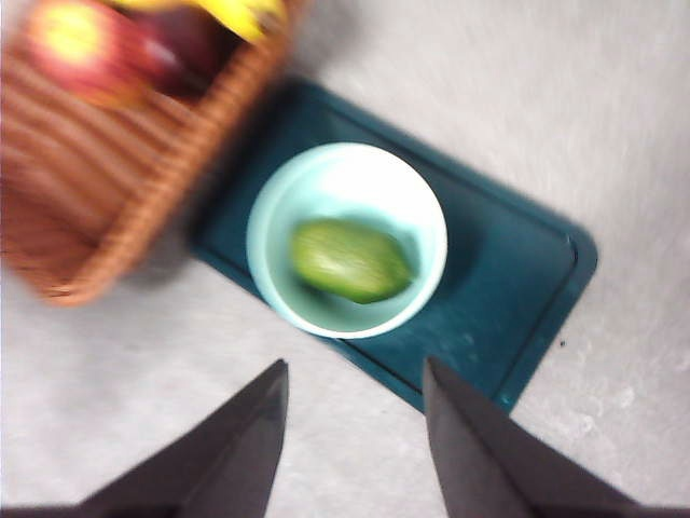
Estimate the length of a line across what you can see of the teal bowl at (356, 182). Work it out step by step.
True size ≈ 12.4 cm
Opposite edges: (347, 142), (347, 338)
Apparent size = 338 − 142 = 196 px
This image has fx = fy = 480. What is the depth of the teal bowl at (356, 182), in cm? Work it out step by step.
Depth = focal length × true size / apparent size = 480 × 12.4 / 196 = 30.4 cm
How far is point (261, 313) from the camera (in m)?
0.36
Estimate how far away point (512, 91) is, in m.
0.36
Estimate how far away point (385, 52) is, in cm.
38.0
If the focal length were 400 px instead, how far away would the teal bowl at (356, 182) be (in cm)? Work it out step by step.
Depth = focal length × true size / apparent size = 400 × 12.4 / 196 = 25.3 cm
